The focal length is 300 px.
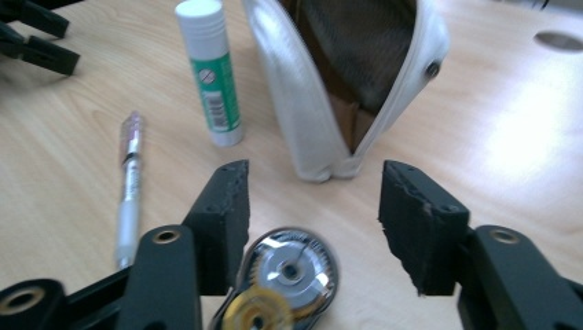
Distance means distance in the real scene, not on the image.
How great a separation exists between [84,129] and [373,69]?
22.8cm

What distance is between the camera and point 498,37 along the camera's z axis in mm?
336

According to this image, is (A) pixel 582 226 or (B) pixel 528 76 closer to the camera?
(A) pixel 582 226

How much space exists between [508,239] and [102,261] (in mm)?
188

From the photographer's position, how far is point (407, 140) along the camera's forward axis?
0.225m

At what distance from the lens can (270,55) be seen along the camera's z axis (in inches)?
5.93

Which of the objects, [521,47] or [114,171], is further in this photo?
[521,47]

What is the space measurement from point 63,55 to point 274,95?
242mm

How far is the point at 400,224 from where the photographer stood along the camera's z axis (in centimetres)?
8.6

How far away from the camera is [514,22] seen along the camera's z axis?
1.183 feet

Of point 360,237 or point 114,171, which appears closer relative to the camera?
point 360,237

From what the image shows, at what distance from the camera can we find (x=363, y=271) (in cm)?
16.0

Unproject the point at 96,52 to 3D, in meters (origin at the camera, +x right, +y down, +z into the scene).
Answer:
(-0.213, -0.125, 0.326)

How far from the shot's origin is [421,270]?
0.251 feet

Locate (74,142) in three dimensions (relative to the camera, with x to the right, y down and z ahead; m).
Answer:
(-0.169, -0.018, 0.232)

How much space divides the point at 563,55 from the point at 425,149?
0.227 m

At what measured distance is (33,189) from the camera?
0.665ft

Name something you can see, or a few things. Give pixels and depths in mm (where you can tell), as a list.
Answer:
- green label (209, 68): 176 mm
- clear pen (129, 186)
